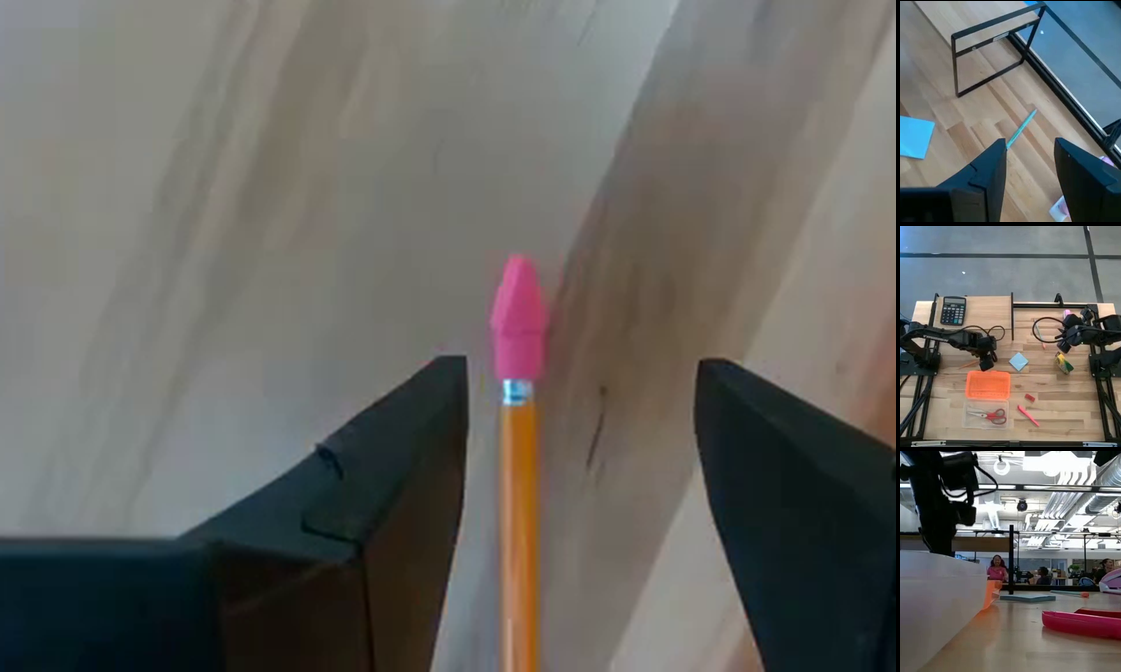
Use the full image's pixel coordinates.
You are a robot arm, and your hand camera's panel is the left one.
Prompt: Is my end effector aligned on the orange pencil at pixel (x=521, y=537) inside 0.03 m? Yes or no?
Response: No.

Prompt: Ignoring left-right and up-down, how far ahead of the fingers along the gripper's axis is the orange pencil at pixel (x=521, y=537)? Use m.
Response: Approx. 0.034 m.

